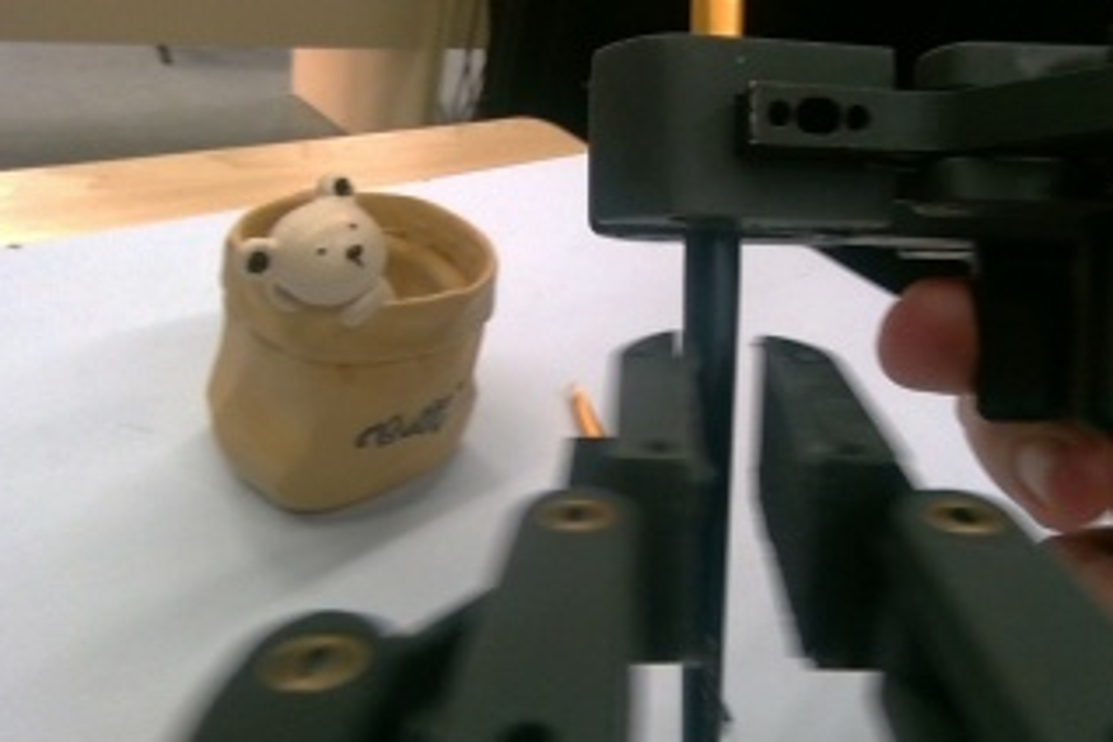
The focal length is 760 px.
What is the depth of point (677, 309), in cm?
40.5
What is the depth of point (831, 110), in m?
0.080
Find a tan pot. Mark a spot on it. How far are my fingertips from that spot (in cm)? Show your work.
Where the fingertips would meet: pixel (711, 406), depth ≈ 11.2 cm
Tan pot: pixel (341, 400), depth ≈ 21.5 cm
Ahead = object depth - fingertip depth = 21.5 - 11.2 = 10.3 cm
Right of the fingertips ≈ -9.6 cm
Down from the fingertips ≈ 0.0 cm
Distance = √(ahead² + right² + down²) = √(10.3² + (-9.6)² + 0.0²) = 14.1 cm
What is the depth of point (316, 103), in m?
2.072
